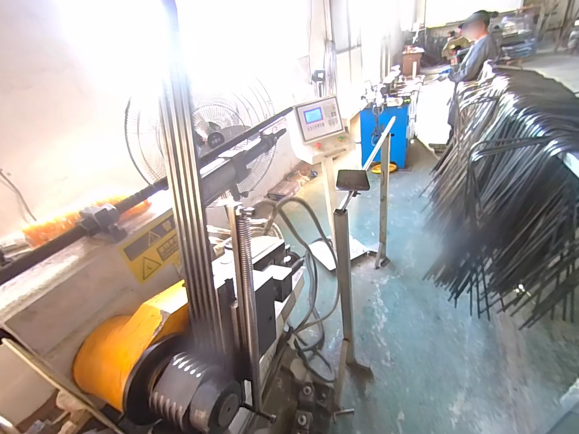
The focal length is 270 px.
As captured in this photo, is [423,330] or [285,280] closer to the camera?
[285,280]

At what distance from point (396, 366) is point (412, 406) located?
217mm

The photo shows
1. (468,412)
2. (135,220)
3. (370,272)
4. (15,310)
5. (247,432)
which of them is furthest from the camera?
(370,272)

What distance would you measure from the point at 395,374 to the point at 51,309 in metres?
1.584

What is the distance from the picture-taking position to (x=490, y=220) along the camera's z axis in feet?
4.062

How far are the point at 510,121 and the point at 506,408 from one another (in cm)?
134.5

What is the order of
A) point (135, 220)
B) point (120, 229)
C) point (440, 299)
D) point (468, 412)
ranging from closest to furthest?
point (120, 229) < point (135, 220) < point (468, 412) < point (440, 299)

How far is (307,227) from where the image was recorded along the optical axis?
2294 millimetres

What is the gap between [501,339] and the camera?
1.521 metres

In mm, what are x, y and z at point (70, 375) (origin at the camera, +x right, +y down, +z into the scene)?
(-348, 253, 437)

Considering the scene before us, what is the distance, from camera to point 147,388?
39.8 centimetres

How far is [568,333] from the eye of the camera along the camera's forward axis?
154.2cm

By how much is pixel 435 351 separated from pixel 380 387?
39.4cm

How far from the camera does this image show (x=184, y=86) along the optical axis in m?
1.323

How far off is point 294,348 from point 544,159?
4.205 ft

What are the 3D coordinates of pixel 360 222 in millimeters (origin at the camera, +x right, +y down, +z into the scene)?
(714, 54, 2763)

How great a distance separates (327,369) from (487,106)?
188.5 cm

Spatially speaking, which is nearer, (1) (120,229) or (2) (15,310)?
(2) (15,310)

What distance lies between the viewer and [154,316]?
0.449 m

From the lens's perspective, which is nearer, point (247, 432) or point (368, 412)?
point (247, 432)

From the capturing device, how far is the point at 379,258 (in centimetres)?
217.0

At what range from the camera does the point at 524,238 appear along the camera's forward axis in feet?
4.577

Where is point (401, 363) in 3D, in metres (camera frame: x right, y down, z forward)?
(0.624, 0.816, 1.534)
